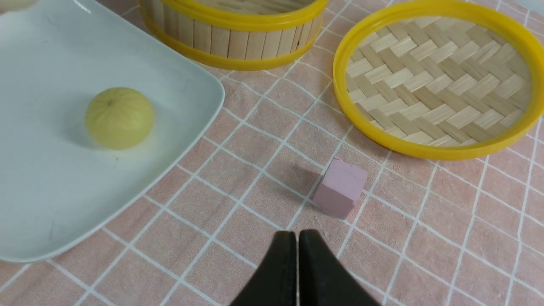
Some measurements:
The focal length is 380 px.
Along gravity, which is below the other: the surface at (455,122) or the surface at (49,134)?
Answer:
the surface at (49,134)
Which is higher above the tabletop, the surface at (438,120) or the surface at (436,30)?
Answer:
the surface at (436,30)
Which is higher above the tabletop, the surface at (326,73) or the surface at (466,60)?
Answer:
the surface at (466,60)
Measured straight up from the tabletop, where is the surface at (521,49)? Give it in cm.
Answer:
approximately 7.2 cm
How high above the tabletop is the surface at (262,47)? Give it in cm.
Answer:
approximately 3.0 cm
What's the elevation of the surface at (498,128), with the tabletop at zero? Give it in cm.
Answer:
approximately 4.4 cm
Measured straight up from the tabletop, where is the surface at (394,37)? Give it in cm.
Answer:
approximately 2.5 cm
